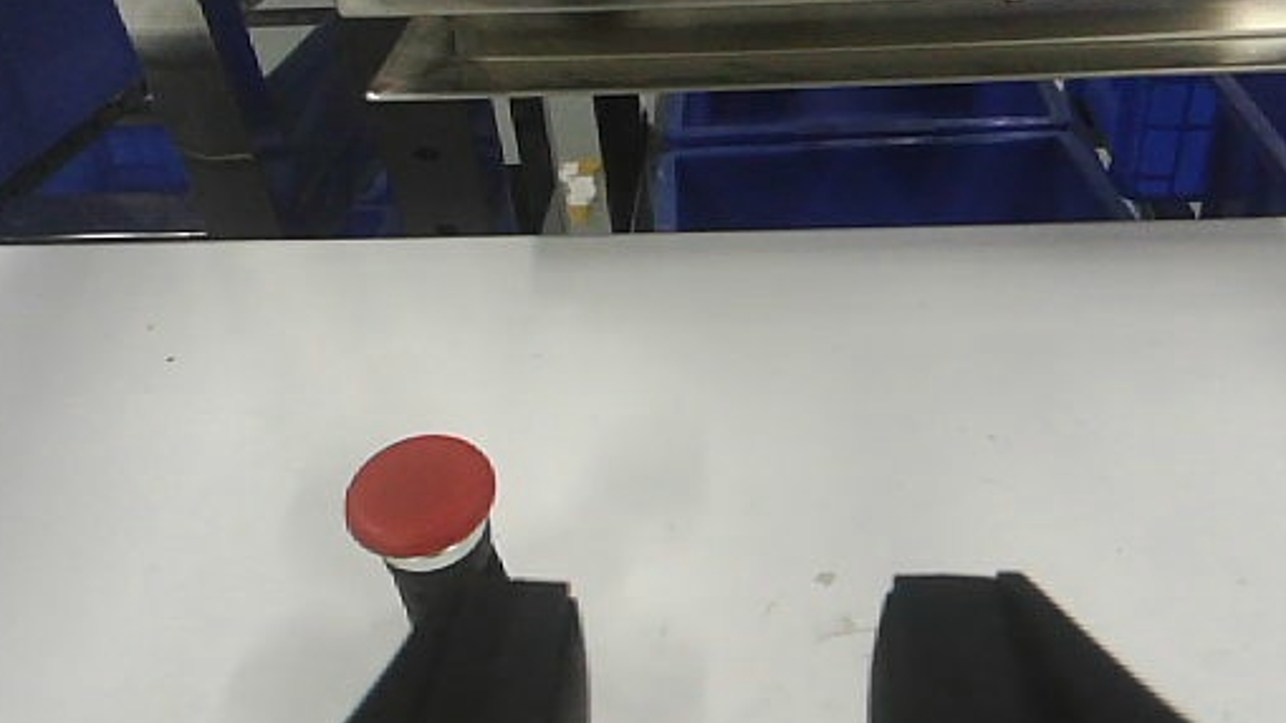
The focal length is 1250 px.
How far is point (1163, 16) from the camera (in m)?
0.47
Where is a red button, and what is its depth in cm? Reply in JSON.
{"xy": [423, 494], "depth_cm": 33.1}
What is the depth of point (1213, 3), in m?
0.46
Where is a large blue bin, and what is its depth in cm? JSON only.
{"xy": [799, 185], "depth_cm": 105.1}
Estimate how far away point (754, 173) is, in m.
1.04
